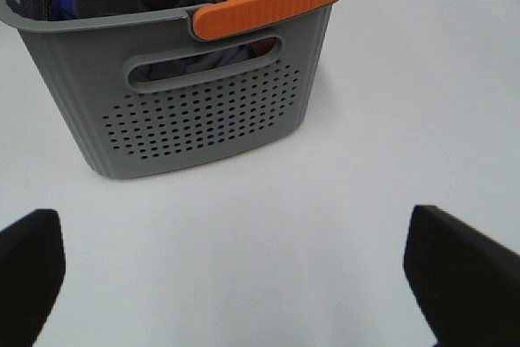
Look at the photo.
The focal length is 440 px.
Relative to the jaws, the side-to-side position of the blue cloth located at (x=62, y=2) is 18.5 cm to the left.
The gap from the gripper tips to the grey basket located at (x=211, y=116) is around 25.8 cm.
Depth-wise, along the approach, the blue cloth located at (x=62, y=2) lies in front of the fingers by 40.4 cm.
